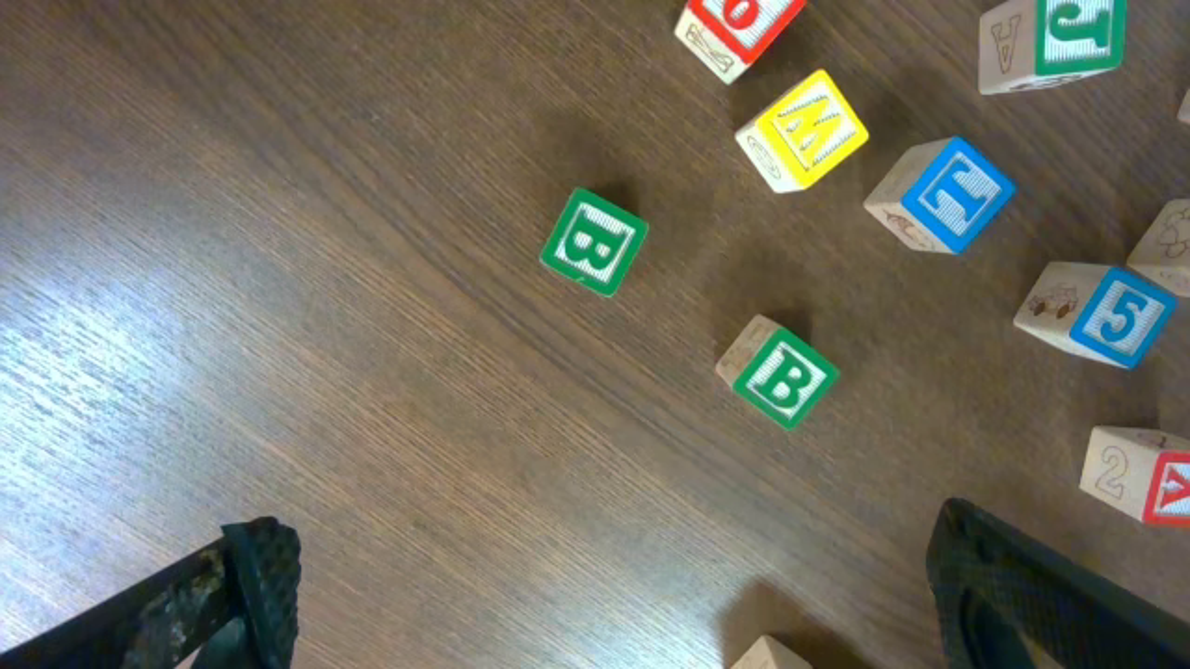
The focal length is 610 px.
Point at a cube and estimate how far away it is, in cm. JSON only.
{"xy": [1051, 39], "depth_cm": 20.5}
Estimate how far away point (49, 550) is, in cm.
27.0
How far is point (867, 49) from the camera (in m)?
0.234
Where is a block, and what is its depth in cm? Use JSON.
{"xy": [939, 196], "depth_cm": 21.3}
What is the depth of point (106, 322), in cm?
25.2
